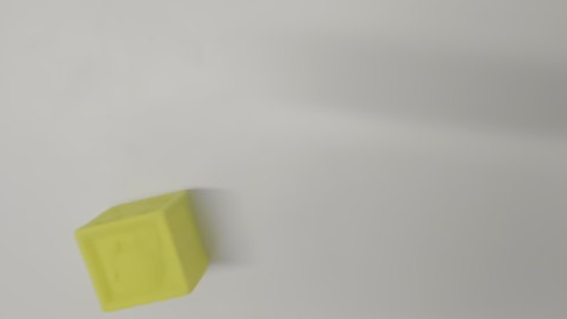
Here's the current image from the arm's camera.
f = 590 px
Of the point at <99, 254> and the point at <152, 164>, the point at <99, 254> is higher.
